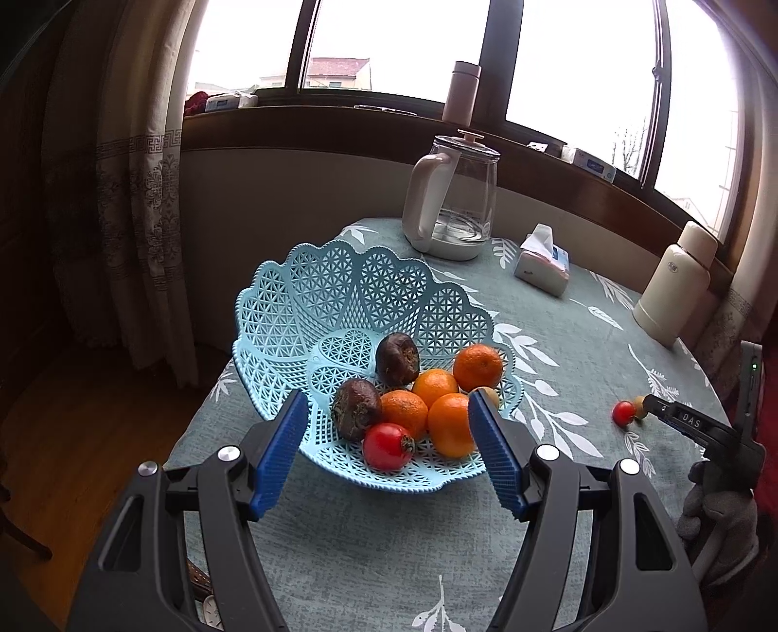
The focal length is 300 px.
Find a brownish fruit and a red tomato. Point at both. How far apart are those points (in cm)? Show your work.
Brownish fruit: pixel (355, 409), depth ~ 17.4 cm
Red tomato: pixel (387, 446), depth ~ 15.5 cm
Offset across the image ~ 2.5 cm
Depth offset = 17.4 - 15.5 = 1.9 cm
Straight-line distance = sqrt(offset across the image**2 + depth offset**2) = sqrt(2.5**2 + 1.9**2) = 3.1 cm
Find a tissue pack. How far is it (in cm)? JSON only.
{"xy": [541, 262], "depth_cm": 43.4}
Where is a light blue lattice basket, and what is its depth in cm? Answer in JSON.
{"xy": [314, 317], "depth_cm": 25.1}
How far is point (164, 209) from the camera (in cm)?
61.2
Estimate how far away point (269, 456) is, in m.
0.077
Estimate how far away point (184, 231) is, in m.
0.767
